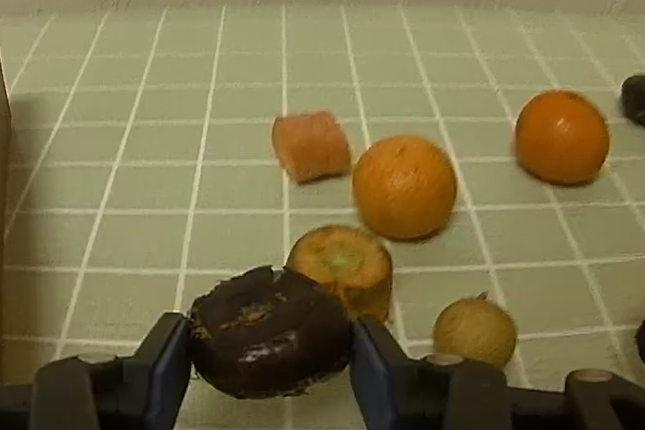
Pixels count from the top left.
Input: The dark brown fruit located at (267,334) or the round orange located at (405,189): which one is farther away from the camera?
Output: the round orange
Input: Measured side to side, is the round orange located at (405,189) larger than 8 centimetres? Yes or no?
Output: no
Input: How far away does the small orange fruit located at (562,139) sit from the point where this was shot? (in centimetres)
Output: 27.1 centimetres
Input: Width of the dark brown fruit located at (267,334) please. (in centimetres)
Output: 3.5 centimetres
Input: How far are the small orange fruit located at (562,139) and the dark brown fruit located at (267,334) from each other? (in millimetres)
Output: 182 millimetres
